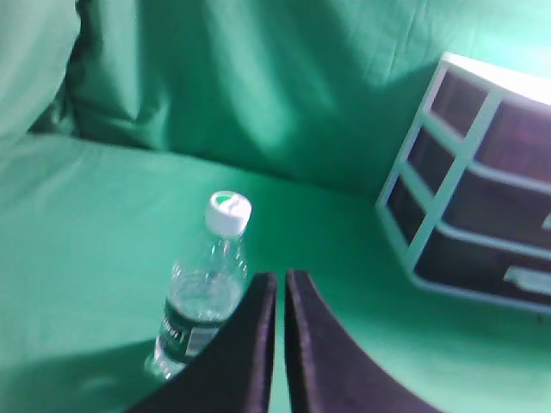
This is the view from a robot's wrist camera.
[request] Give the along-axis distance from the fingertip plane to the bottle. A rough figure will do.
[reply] ~179 millimeters.
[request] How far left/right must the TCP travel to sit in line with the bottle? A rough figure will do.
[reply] Left: 63 millimeters.
